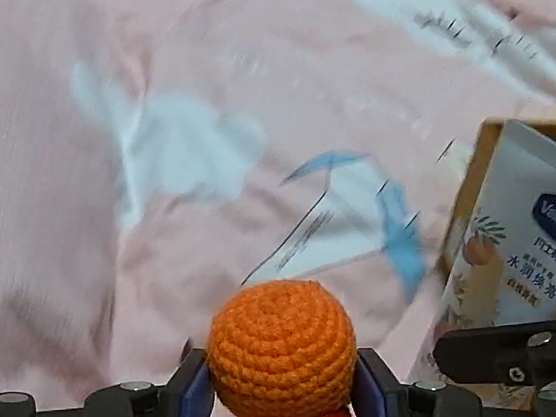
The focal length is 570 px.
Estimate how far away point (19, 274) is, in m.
0.20
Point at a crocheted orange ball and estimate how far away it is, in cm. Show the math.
Location: (281, 343)
Opposite edges: (207, 353), (355, 353)
Size in pixels = 355 - 207 = 148 px
Actual size: about 3.8 cm
Distance = focal length * actual size / size in pixels = 570 * 3.8 / 148 = 14.6 cm
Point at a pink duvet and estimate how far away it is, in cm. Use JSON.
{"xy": [133, 86], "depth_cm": 39.9}
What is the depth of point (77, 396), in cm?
21.0
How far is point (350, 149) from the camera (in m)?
0.39
